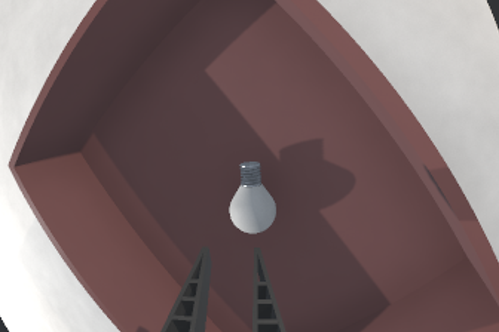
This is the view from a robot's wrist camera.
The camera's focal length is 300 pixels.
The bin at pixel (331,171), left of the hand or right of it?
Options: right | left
right
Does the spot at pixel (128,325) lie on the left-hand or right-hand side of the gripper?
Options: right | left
left
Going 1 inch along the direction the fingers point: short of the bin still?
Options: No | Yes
Yes
